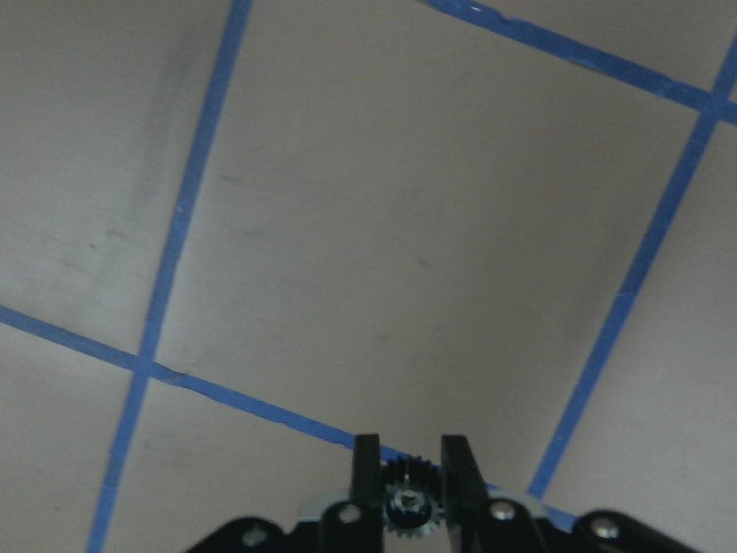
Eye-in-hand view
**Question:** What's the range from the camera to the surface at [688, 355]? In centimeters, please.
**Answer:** 29.1 cm from the camera.

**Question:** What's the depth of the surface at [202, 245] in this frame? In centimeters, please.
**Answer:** Around 29.4 cm.

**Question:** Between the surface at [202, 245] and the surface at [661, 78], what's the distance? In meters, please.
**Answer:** Just about 0.253 m.

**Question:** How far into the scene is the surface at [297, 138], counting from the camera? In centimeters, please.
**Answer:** Maybe 27.9 cm.

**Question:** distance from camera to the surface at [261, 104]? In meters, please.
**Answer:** Maybe 0.276 m.

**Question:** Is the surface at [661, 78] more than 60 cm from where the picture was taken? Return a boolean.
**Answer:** False

